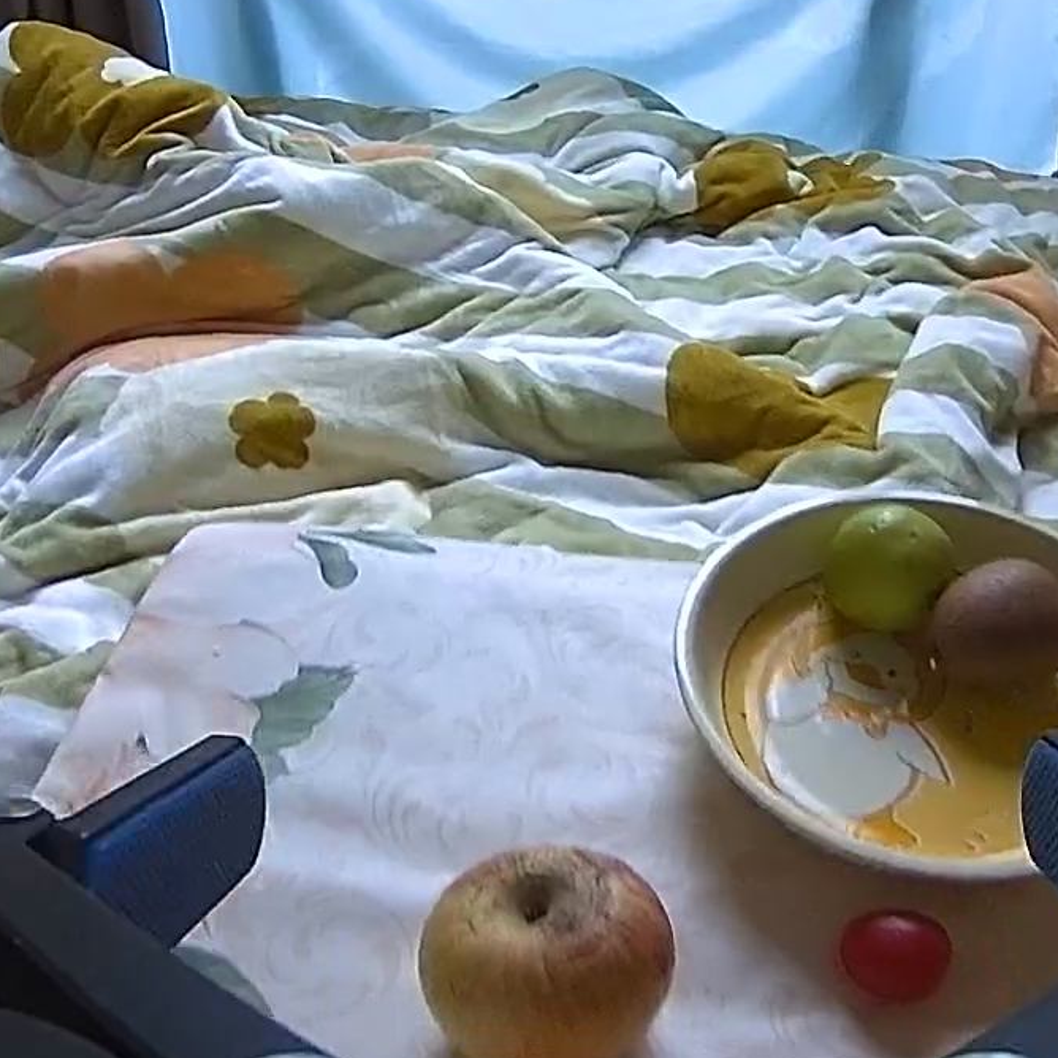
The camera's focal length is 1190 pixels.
Relative to the brown kiwi at pixel x=1004, y=623, the small red tomato at pixel x=894, y=955 is, in the camera's directions, 5.7 centimeters left, 9.1 centimeters down and 8.8 centimeters back.
The green fruit at pixel x=894, y=563, compared to the apple, appears on the right side in the image.
The photo shows the flowered cloth at pixel x=487, y=654, relative to the brown kiwi, on the left.
Pushing the apple to the green fruit at pixel x=894, y=563 moves it, in depth from the camera, farther
toward the flowered cloth at pixel x=487, y=654, the camera-relative depth direction for the apple: farther
Vertical direction in the photo, the small red tomato at pixel x=894, y=955 to the green fruit at pixel x=894, y=563: up.
the on-screen vertical direction for getting the small red tomato at pixel x=894, y=955 to the flowered cloth at pixel x=487, y=654 is up
The apple is the target; the vertical direction the green fruit at pixel x=894, y=563 needs to travel in the image is down.
